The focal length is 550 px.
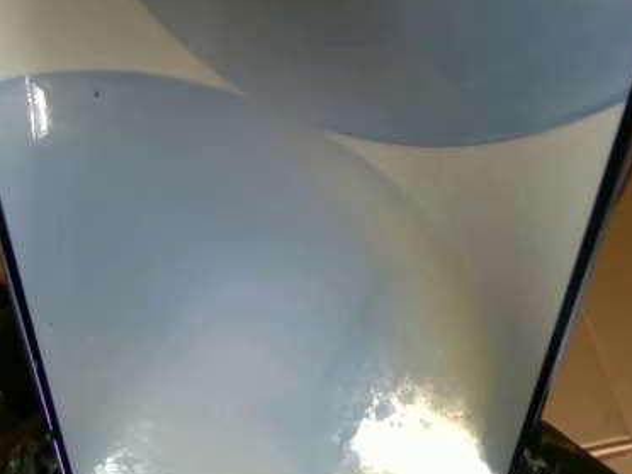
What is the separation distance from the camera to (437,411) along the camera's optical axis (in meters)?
0.08

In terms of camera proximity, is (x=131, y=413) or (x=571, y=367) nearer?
(x=131, y=413)

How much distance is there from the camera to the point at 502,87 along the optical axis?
6.2 cm

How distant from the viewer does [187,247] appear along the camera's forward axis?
0.232 ft

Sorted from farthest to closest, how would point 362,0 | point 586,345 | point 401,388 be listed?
point 586,345
point 401,388
point 362,0

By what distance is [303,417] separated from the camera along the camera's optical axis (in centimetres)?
8.3

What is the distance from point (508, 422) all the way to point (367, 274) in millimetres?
34

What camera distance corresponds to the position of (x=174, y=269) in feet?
0.24

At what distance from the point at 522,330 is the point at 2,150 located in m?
0.07

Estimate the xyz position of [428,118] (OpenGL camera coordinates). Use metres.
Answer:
(0.013, 0.014, -0.064)

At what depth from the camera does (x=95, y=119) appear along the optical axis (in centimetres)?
6.3

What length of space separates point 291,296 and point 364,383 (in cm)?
1.8

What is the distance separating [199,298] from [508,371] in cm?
4.5

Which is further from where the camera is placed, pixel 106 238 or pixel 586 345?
pixel 586 345

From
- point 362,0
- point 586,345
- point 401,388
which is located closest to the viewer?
point 362,0

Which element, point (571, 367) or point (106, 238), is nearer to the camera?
point (106, 238)

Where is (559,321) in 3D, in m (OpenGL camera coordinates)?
(0.033, -0.012, -0.075)

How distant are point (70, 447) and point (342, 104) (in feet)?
0.22

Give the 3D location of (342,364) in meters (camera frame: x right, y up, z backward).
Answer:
(0.004, -0.018, -0.079)

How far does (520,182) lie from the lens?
0.221 feet

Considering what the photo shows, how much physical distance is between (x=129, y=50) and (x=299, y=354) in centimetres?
4.5

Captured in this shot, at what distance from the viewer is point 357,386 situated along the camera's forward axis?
8.0cm

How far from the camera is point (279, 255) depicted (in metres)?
0.07
